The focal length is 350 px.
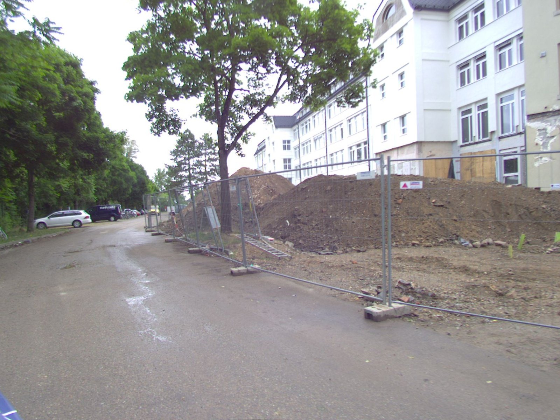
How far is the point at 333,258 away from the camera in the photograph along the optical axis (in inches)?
327

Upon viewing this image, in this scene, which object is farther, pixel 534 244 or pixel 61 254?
pixel 61 254

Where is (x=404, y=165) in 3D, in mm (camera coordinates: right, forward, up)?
(11526, 33230, 4057)

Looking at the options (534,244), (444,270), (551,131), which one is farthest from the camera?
(551,131)

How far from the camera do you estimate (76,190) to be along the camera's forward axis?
118ft

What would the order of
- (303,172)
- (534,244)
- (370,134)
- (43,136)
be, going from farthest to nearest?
(303,172) > (370,134) > (43,136) > (534,244)

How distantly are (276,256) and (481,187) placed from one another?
7720mm

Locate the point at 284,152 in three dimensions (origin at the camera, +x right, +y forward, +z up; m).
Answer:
(0.83, 74.49, 11.99)

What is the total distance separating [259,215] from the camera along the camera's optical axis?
15765 mm

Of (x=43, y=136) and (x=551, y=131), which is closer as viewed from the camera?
(x=43, y=136)

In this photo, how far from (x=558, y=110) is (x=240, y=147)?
16421mm

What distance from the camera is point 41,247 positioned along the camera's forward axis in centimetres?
1288

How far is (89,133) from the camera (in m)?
20.0

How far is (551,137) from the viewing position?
19.1 m

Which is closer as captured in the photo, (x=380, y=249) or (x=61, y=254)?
(x=380, y=249)

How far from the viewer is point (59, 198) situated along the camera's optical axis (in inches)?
1350

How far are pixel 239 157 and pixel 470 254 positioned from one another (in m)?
11.0

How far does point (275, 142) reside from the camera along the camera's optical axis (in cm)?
7388

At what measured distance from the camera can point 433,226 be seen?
10621 millimetres

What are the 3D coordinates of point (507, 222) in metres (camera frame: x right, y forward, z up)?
(6.85, 11.01, -0.37)

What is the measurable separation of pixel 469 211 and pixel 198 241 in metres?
8.41

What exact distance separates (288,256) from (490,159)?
1020 inches

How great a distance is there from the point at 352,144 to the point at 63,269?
45.3m
